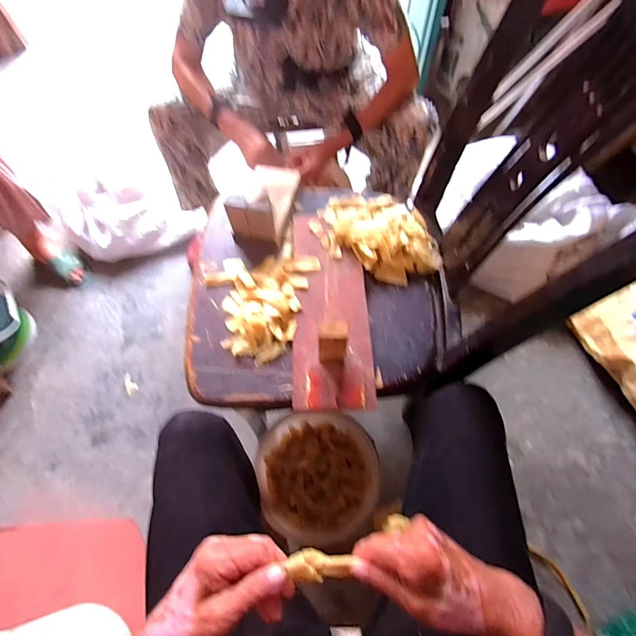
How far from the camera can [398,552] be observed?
29.3 cm

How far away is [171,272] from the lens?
111.8cm

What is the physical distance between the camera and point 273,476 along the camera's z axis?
752 mm

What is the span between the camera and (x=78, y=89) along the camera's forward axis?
1653 mm

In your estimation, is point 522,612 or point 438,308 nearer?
point 522,612

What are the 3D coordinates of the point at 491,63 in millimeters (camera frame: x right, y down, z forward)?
(215, -315, 463)

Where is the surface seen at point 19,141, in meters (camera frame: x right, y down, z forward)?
(-1.089, -0.642, 1.327)

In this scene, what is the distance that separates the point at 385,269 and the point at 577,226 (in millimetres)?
604

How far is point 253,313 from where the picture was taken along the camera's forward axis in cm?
57.2

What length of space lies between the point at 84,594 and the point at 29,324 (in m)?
0.69

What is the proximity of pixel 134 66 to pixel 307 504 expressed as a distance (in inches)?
85.02

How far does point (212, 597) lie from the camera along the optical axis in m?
0.29

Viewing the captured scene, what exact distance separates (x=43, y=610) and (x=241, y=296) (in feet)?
2.55

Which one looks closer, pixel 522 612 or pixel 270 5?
pixel 522 612

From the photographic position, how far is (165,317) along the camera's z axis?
1059 millimetres

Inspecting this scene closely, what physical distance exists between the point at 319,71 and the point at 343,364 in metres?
0.69

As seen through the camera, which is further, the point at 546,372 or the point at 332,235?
the point at 546,372

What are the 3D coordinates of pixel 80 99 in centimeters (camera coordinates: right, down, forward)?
(-106.7, -97.9, 164.5)

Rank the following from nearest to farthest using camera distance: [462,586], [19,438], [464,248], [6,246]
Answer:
1. [462,586]
2. [464,248]
3. [19,438]
4. [6,246]

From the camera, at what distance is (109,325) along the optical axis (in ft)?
3.43

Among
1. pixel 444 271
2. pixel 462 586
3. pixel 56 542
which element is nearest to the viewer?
pixel 462 586

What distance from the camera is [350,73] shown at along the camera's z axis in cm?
88.1

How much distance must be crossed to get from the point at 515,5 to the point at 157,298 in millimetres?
1008
